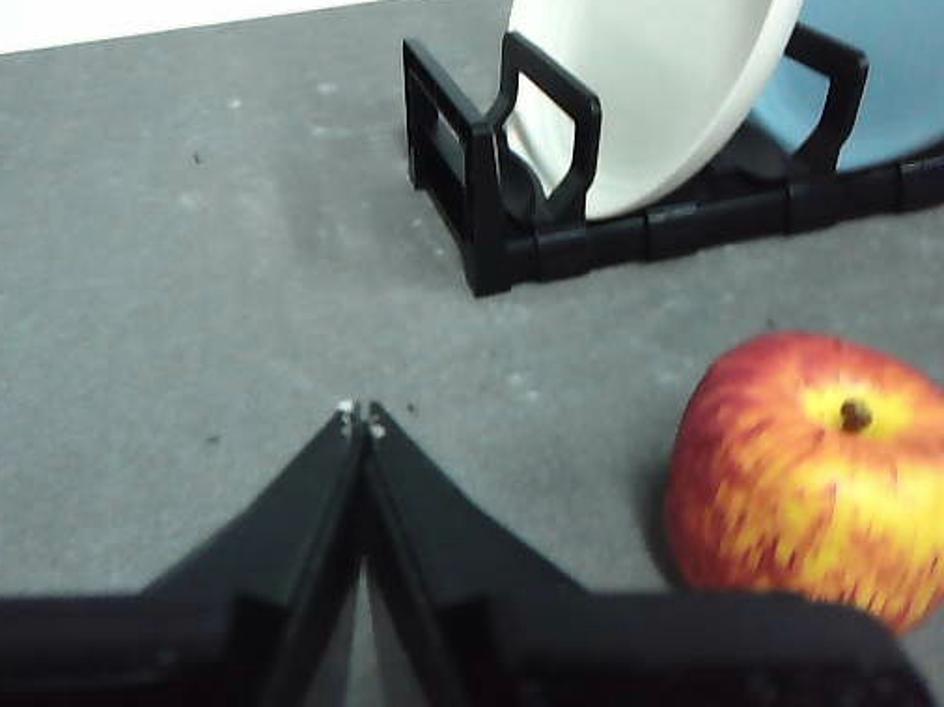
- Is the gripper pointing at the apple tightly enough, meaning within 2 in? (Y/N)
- N
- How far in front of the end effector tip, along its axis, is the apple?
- 1.9 in
